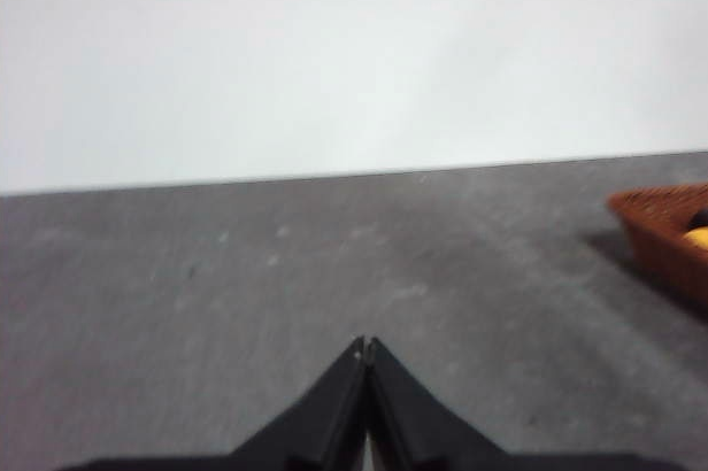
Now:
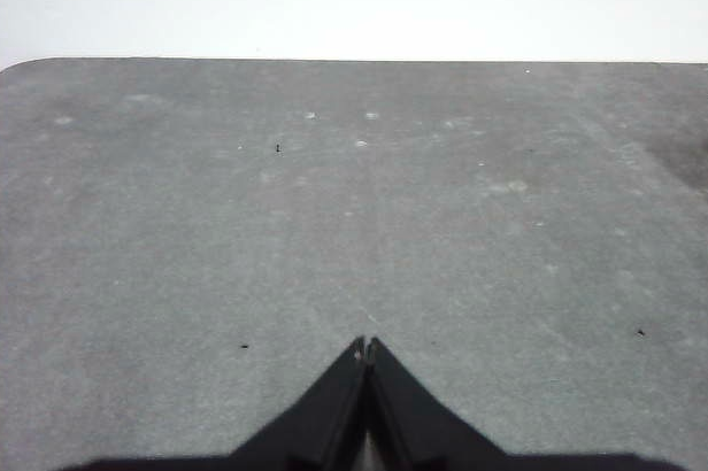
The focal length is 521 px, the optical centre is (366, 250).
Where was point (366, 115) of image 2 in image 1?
[276, 233]
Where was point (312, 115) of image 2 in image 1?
[223, 237]
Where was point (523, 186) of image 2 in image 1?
[424, 289]
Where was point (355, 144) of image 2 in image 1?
[267, 262]
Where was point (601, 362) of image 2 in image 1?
hidden
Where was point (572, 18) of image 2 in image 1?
[455, 132]
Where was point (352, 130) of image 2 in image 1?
[263, 249]
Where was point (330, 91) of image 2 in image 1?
[242, 211]
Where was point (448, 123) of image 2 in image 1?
[354, 234]
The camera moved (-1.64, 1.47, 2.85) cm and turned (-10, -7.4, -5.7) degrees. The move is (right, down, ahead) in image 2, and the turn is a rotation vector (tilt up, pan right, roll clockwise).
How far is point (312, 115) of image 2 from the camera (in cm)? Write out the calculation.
Same point in image 1: (223, 237)
Lens distortion: small
Without the rotation = (223, 237) rotated by (10, 7.4, 5.7) degrees = (298, 135)
Parallax in y = 135 - 115 = 20 px
Pixels from centre = 135 - 250 = -115 px
Depth = (focal length * move down - pixels from centre * move ahead) / parallax = (521 * 1.47 - (-115) * 2.85) / 20 = (765.87 - (-327.75)) / 20 = 1093.62 / 20 = 54.7 cm
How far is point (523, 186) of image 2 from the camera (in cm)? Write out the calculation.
Same point in image 1: (424, 289)
Lens distortion: small
Without the rotation = (424, 289) rotated by (10, 7.4, 5.7) degrees = (494, 207)
Parallax in x = 494 - 523 = -29 px
Pixels from centre = 494 - 366 = 128 px
Depth = (focal length * move right - pixels from centre * move ahead) / parallax = (521 * (-1.64) - 128 * 2.85) / (-29) = (-854.44 - 364.8) / (-29) = -1219.24 / (-29) = 42.0 cm
